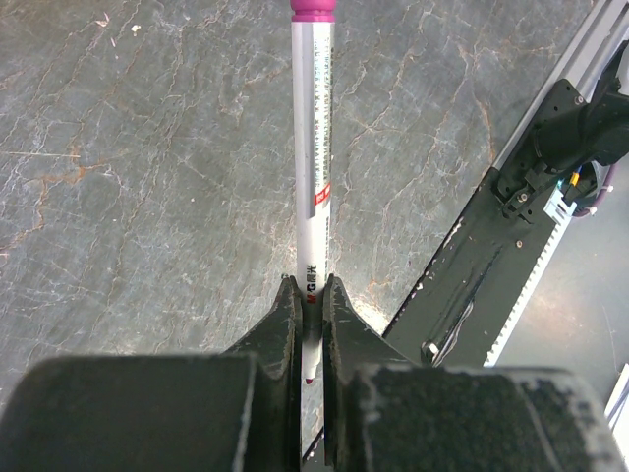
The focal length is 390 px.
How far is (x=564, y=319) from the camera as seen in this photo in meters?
0.46

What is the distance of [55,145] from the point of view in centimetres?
30.0

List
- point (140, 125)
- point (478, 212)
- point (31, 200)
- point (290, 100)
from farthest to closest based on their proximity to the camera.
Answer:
point (478, 212)
point (290, 100)
point (140, 125)
point (31, 200)

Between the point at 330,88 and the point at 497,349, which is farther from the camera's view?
the point at 497,349

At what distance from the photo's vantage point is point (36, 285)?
0.29 m

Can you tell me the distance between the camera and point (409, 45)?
0.43 metres

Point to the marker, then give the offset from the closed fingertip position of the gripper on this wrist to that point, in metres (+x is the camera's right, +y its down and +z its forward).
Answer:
(314,147), offset (0.001, -0.044, -0.044)

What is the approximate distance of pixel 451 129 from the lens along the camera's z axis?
0.43m

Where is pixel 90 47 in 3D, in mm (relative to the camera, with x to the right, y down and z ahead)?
(-190, -157, 316)

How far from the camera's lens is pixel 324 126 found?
0.339 feet

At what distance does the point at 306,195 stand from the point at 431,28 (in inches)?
16.56

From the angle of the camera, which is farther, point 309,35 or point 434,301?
point 434,301

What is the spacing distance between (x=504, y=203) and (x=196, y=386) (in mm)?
465

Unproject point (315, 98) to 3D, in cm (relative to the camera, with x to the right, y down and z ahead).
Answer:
(-0.1, -3.6, 9.9)

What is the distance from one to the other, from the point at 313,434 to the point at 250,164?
0.25 meters

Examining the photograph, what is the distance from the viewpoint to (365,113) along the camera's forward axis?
0.40m

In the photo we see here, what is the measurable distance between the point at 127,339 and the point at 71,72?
0.22 meters

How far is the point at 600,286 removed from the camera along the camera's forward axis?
0.48 m
